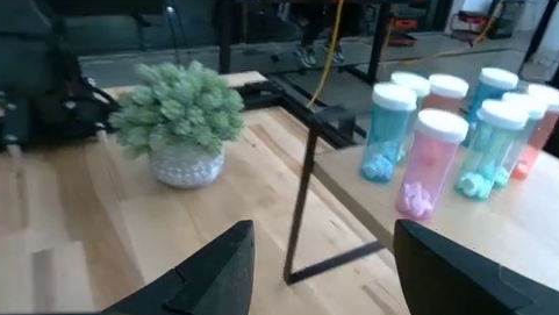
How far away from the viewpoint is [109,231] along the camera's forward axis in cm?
40.0

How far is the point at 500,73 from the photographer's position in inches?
11.39

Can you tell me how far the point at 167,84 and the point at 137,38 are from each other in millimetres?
3435

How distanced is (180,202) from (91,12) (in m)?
0.620

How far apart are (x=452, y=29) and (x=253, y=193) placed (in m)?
5.276

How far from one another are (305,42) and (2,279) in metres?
2.978

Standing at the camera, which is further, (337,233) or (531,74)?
(531,74)

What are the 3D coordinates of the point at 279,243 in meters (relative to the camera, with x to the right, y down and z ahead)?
(0.000, 0.092, 0.403)

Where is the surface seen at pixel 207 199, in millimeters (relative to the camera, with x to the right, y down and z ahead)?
(-87, 51, 460)

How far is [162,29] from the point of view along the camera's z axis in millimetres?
3548

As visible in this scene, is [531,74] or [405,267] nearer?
[405,267]

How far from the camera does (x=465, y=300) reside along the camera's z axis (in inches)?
2.68

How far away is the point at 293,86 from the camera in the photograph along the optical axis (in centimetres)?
310.0

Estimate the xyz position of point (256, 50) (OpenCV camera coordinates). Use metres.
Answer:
(-0.220, -1.031, 3.696)

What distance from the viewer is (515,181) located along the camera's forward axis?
271 mm

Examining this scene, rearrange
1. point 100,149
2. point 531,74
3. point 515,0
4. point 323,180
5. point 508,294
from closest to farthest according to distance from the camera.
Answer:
point 508,294, point 323,180, point 100,149, point 531,74, point 515,0

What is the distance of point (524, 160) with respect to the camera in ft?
0.875

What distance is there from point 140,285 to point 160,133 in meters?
0.156

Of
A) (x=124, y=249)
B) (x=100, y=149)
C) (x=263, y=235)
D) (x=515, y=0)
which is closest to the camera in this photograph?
(x=124, y=249)

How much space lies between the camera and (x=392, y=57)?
382.3 cm

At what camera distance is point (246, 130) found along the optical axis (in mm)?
622

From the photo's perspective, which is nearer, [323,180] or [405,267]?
[405,267]

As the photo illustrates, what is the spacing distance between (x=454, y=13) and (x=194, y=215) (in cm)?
535.4
